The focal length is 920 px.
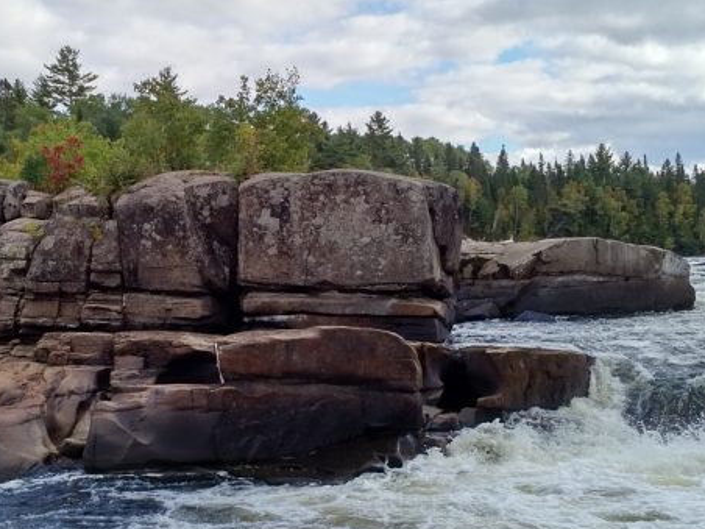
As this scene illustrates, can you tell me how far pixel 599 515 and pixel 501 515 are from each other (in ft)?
3.28

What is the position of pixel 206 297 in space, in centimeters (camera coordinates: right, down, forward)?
(-229, 51, 1420)

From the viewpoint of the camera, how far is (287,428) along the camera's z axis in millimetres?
12349

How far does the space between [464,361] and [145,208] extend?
5404 mm

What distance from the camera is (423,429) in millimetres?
12830

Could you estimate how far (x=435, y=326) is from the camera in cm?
1402

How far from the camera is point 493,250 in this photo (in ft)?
84.2

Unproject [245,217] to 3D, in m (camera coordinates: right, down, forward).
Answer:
(-1.67, -0.71, 14.17)

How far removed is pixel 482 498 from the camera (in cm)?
1042

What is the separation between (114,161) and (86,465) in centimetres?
590

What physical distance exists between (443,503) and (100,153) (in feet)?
36.7

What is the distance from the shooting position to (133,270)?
14.2 meters

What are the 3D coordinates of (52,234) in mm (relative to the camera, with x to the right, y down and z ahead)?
(-4835, -482, 14406)

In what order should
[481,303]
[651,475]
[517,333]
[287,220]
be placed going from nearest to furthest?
[651,475]
[287,220]
[517,333]
[481,303]

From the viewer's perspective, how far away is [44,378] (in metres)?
12.8

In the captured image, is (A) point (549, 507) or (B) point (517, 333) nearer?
(A) point (549, 507)

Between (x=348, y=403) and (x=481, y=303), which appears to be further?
(x=481, y=303)

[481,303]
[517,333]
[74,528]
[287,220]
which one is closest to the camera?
[74,528]

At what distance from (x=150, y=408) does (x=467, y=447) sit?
14.0ft

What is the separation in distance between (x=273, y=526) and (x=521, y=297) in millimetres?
15591

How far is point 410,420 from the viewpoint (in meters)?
12.7

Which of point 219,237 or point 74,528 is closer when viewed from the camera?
point 74,528

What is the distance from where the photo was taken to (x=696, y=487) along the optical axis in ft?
36.3
